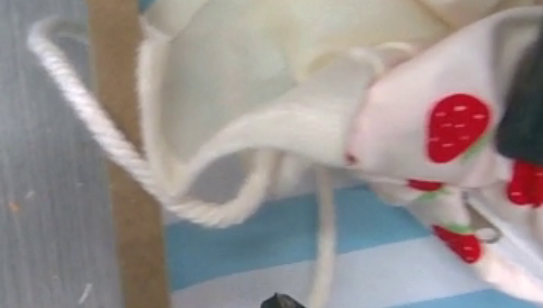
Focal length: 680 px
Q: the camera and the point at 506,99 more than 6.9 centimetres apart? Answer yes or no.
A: yes
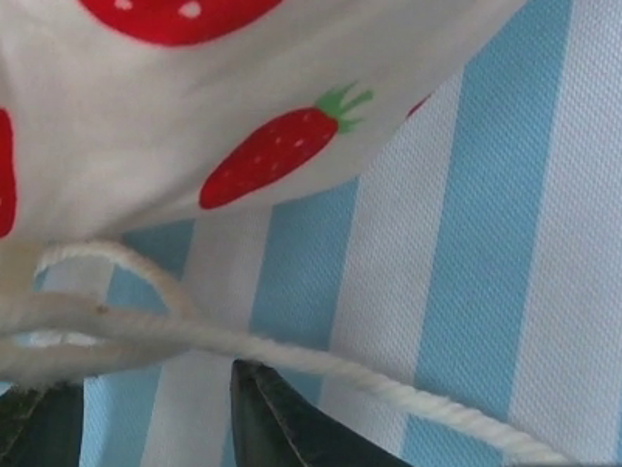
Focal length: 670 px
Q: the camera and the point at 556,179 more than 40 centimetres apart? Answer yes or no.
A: no
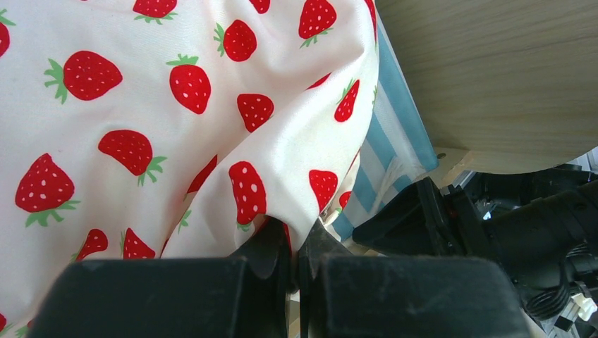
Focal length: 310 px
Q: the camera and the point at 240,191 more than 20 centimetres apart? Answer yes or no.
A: no
